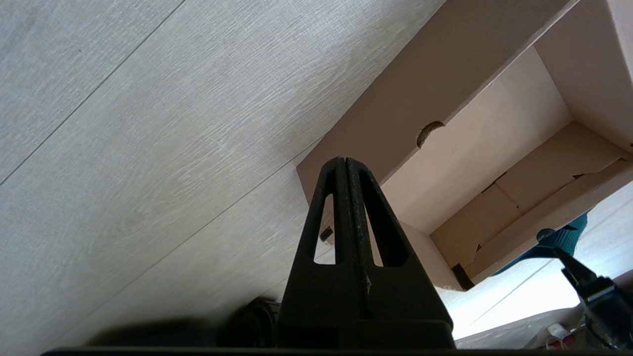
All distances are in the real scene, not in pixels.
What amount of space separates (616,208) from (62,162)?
964mm

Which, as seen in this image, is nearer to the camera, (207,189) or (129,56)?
(129,56)

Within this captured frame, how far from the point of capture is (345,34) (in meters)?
0.309

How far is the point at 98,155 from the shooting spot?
0.325m

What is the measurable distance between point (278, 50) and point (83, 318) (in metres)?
0.484

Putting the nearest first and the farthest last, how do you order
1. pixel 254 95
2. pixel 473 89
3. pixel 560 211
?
pixel 473 89 < pixel 254 95 < pixel 560 211

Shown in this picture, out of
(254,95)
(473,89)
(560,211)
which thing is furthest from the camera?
(560,211)

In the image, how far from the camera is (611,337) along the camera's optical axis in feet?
1.673

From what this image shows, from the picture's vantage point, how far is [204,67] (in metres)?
0.297

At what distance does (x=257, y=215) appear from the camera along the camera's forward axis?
1.422ft

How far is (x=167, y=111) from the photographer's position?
0.315 m

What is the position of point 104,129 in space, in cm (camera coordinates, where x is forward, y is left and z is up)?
(31.0, 20.4, 5.1)

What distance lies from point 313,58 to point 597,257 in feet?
3.111

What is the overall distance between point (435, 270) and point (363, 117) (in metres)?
0.271

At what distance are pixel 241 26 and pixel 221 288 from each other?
0.393m

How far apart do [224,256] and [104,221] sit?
6.32 inches

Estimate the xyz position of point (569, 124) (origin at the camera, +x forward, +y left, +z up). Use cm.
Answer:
(45.6, -36.2, 8.3)

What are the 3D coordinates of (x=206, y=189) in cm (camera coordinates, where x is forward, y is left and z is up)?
(38.5, 13.0, -0.8)

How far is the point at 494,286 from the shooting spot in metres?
0.795

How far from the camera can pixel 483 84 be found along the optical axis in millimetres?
245

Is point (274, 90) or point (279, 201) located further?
point (279, 201)

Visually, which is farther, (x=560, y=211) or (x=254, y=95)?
(x=560, y=211)

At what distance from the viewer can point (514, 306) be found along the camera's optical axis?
36.33 inches
